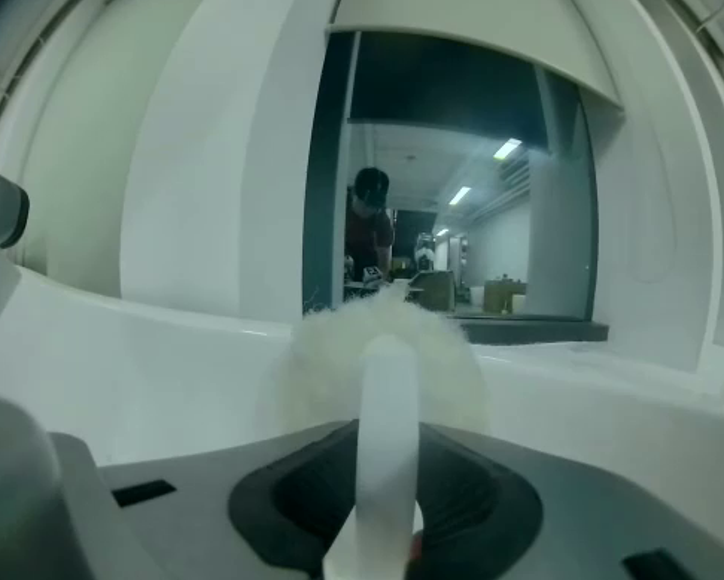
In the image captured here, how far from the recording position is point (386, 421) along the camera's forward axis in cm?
9.3

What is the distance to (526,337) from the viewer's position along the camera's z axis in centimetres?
43.3

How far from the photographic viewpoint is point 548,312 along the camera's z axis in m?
0.668

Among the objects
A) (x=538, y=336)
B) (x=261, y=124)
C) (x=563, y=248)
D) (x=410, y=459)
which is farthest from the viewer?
(x=563, y=248)

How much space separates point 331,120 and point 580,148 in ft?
2.733

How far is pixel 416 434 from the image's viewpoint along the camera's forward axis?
89 millimetres

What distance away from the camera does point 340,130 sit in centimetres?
62.0

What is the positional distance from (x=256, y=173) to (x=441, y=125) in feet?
2.181

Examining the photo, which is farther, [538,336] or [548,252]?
[548,252]

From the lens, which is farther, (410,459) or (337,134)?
(337,134)

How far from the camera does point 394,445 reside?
0.089 meters

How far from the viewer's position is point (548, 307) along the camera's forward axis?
0.672m

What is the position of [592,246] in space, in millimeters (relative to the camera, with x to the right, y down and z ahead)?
(705, -159, 486)

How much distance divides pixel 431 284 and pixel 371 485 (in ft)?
6.227

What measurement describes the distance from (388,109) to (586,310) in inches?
35.08

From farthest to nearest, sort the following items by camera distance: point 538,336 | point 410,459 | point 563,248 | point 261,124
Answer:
point 563,248 > point 538,336 > point 261,124 > point 410,459

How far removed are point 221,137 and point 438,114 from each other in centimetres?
67.9

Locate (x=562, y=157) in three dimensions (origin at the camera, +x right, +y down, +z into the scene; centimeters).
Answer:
(71.6, -52.5, 58.5)

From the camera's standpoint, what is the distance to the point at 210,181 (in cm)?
22.7

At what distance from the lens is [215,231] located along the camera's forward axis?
22.9 centimetres

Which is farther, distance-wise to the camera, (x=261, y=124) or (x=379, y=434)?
(x=261, y=124)

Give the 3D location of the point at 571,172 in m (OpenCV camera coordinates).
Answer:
(0.714, -0.446, 0.553)

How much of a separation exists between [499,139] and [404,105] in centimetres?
34.5
